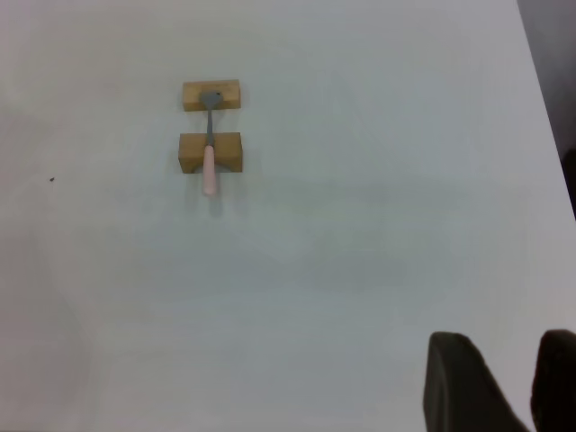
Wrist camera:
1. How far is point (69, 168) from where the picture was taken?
55.7 cm
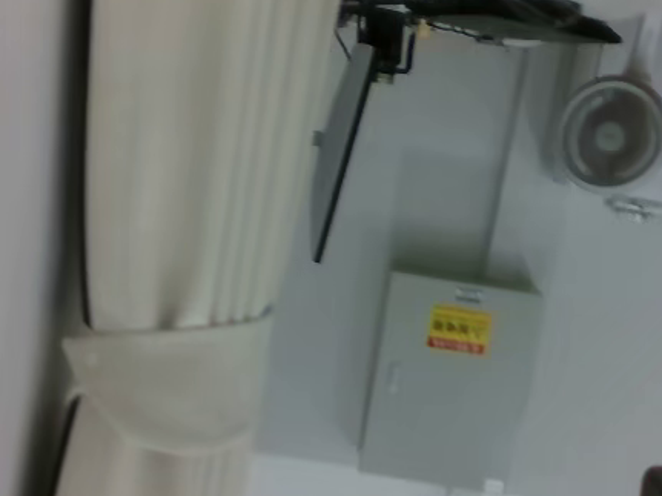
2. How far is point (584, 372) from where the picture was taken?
340.2 cm
